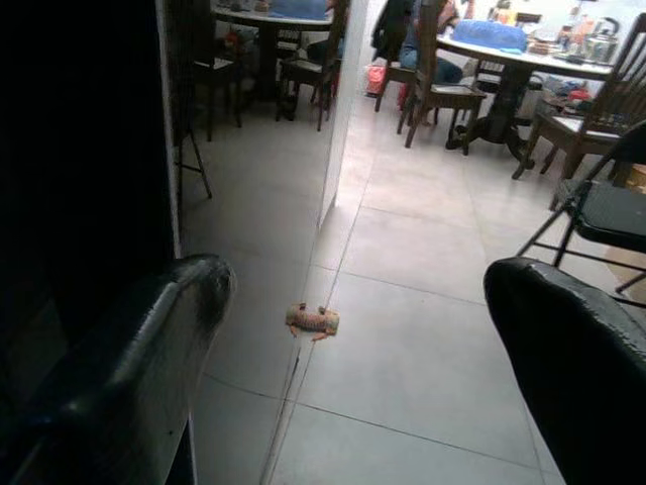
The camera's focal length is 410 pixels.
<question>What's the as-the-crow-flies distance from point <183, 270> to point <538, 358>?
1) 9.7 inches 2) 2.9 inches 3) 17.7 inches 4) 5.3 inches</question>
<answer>2</answer>
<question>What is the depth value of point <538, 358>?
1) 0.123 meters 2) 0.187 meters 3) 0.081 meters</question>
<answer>3</answer>
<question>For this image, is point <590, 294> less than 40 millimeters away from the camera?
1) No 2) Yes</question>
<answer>1</answer>
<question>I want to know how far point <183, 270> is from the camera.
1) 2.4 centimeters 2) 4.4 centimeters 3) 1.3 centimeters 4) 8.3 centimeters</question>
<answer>4</answer>
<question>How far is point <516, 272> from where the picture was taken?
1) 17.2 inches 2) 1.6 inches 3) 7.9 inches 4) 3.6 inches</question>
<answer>4</answer>
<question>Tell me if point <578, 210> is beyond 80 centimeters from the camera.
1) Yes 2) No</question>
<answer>1</answer>
